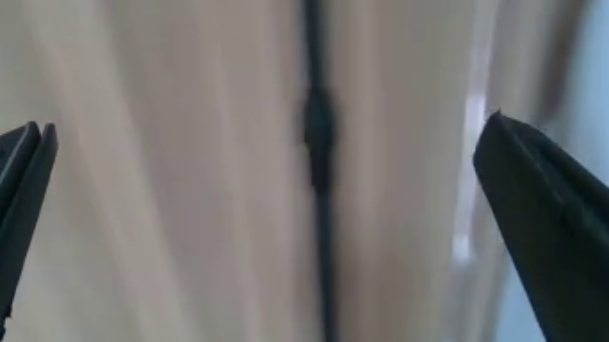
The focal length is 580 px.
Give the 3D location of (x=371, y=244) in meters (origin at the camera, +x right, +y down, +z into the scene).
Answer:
(0.095, 0.111, 0.906)

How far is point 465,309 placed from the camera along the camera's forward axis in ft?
3.01

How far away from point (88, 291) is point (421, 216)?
0.57 meters

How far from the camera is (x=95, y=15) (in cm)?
59.6

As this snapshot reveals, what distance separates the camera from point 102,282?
0.97m

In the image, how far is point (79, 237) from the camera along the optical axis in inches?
35.04

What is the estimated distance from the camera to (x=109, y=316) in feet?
3.36

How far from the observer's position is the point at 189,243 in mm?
848

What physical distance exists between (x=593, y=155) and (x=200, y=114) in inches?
17.26

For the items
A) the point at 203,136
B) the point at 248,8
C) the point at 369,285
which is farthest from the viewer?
the point at 369,285

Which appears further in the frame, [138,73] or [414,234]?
[414,234]

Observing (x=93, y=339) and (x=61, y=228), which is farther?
(x=93, y=339)

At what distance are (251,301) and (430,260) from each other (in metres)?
0.30

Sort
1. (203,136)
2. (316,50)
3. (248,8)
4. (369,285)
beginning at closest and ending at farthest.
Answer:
(316,50), (248,8), (203,136), (369,285)

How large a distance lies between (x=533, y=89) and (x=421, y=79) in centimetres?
11.7

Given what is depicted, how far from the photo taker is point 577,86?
0.64 meters

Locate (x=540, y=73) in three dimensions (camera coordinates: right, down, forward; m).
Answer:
(0.246, -0.104, 0.661)

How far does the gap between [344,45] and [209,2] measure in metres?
0.17

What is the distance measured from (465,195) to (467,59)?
0.20 meters

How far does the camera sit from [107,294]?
0.99 metres

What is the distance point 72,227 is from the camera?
0.87 meters

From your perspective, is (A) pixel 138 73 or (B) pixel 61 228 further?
(B) pixel 61 228

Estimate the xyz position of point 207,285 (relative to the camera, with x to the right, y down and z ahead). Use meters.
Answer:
(-0.158, 0.182, 0.919)
